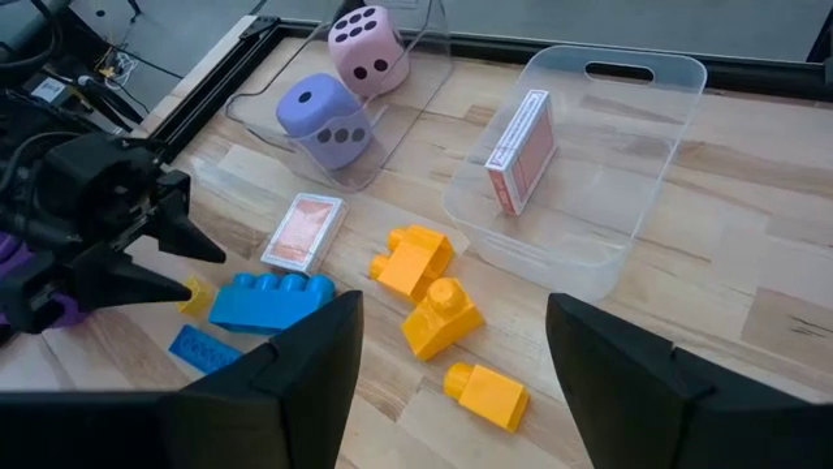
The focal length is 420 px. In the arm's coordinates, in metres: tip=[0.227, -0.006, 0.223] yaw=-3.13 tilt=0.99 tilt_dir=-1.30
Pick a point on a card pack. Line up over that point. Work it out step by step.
Card pack: pixel (521, 150)
Where the gripper would land: (557, 437)
Gap right in the image ≈ 0.013 m (measured in the arm's xy plane; from this camera angle, the point appears left of the landing spot)
Gap up in the image ≈ 0.212 m
Image right, in the arm's axes = (cos(yaw), sin(yaw)) = (cos(-3.13), sin(-3.13)) = (-1.000, -0.012)
Image up, in the arm's axes = (-sin(yaw), cos(yaw)) = (0.012, -1.000)
Move = gap right · image right + gap up · image up = 0.013 · (-1.000, -0.012) + 0.212 · (0.012, -1.000) = (-0.010, -0.212) m
Target = tip + move = (0.227, -0.006) + (-0.010, -0.212) = (0.217, -0.218) m
Distance to move = √((-0.010)² + (-0.212)²) = 0.212 m
Lined up to begin with (within 0.02 m)? 0.212 ≥ 0.02, so no
